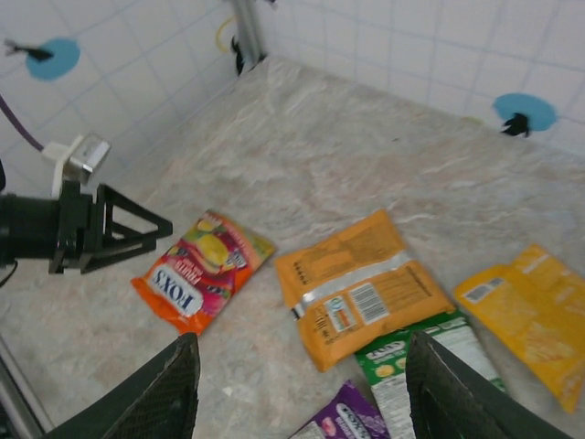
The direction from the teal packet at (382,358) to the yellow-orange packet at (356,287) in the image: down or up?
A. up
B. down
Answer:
A.
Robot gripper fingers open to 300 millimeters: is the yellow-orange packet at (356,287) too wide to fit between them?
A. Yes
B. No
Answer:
B.
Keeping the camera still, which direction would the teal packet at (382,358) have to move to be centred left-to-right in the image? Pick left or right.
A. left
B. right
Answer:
A.
